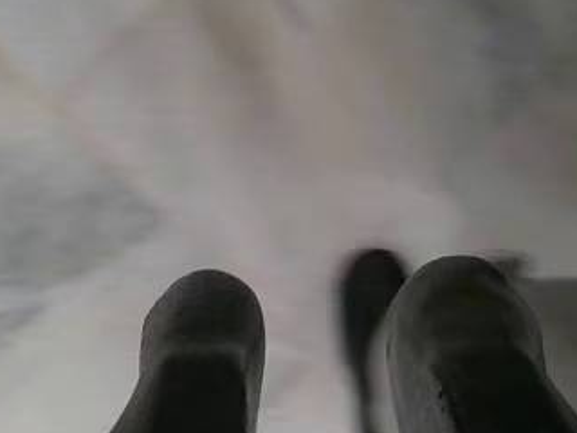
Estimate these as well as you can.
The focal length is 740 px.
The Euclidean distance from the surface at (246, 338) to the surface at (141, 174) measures 515 mm.
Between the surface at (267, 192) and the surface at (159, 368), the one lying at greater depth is the surface at (267, 192).
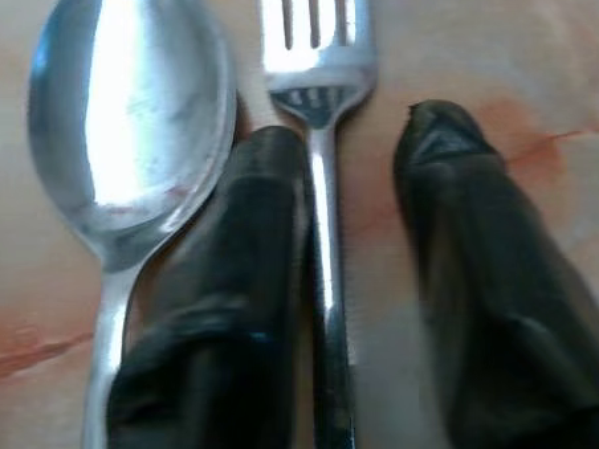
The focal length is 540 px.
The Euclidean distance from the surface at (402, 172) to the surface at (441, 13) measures 47 mm.
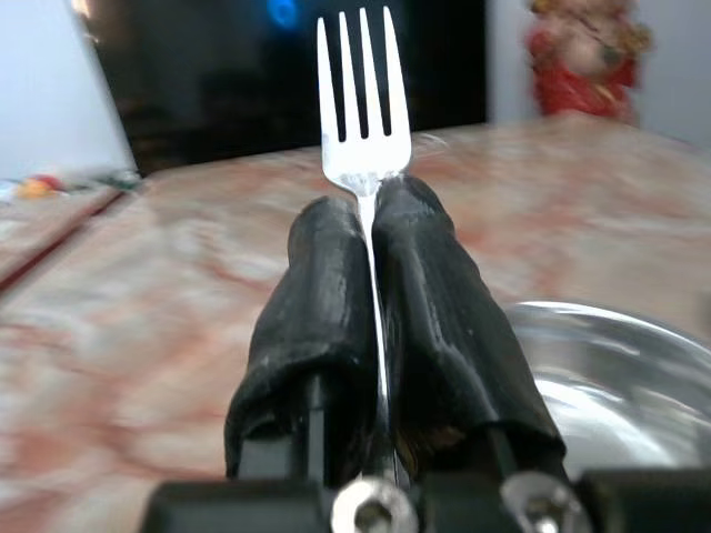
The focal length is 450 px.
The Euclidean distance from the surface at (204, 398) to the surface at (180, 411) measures 17 mm.
